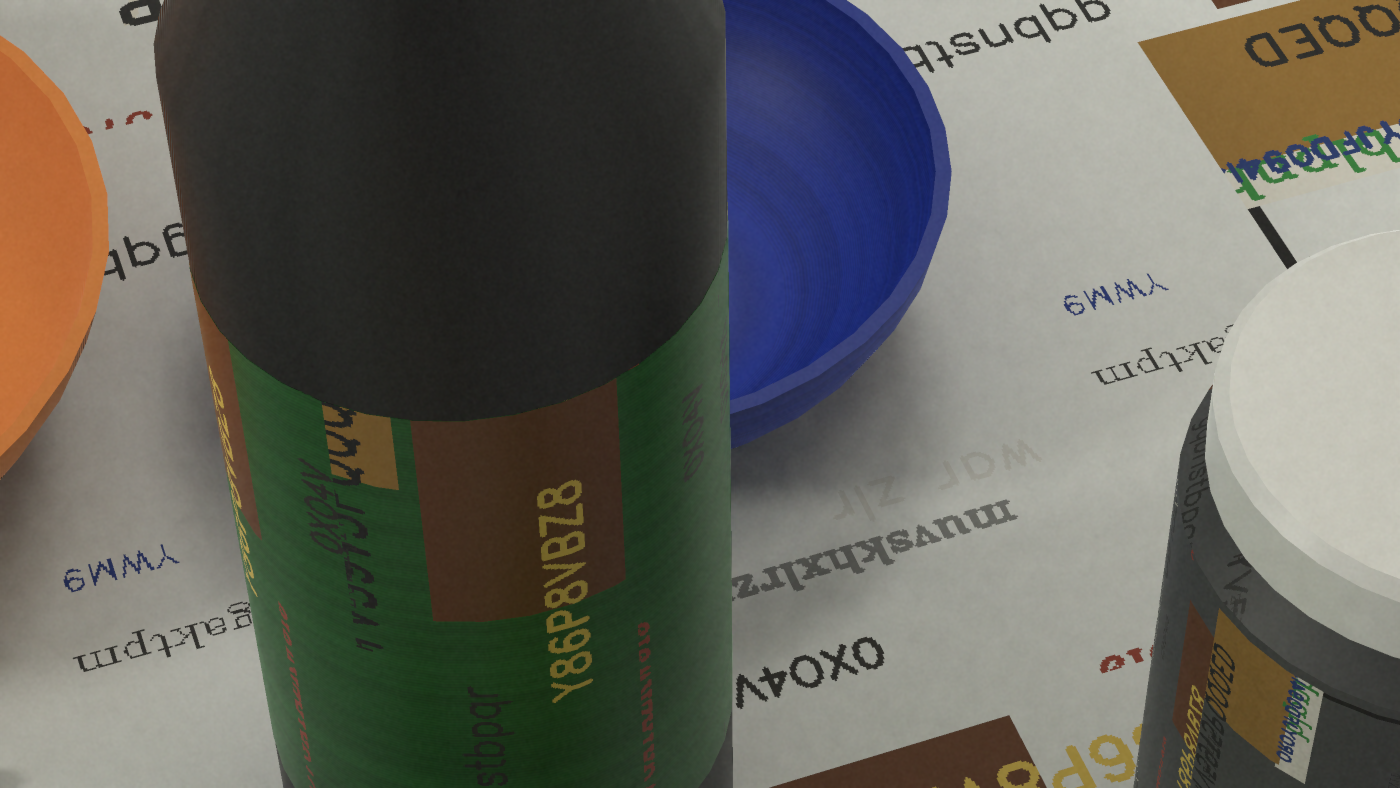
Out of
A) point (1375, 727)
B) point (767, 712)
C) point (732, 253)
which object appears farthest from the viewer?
point (732, 253)

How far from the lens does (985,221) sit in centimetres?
68.8

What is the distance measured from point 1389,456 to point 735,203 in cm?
25.5

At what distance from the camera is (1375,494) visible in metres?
0.446

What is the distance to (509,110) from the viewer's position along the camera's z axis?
0.422 meters

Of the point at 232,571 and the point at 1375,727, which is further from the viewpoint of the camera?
the point at 232,571

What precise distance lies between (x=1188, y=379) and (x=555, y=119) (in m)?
0.261

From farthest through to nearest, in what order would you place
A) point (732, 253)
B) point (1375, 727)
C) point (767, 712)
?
1. point (732, 253)
2. point (767, 712)
3. point (1375, 727)

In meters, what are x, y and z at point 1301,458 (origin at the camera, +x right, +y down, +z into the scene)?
(0.080, 0.009, 0.450)

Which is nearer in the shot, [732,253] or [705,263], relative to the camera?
[705,263]

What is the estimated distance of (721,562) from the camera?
51.9 centimetres

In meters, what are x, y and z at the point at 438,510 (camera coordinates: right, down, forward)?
(-0.036, 0.016, 0.467)

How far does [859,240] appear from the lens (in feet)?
2.179

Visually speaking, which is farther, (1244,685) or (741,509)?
(741,509)

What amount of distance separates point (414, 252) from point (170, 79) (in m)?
0.042

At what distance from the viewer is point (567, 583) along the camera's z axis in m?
0.484

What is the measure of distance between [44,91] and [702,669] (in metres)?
0.207

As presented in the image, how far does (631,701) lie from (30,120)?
21.6 centimetres

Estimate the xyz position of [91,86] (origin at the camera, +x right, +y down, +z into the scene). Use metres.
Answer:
(-0.129, -0.065, 0.718)

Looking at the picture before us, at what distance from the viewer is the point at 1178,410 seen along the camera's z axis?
65.3cm

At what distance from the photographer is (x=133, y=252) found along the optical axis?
2.249 ft

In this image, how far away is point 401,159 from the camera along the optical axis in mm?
423
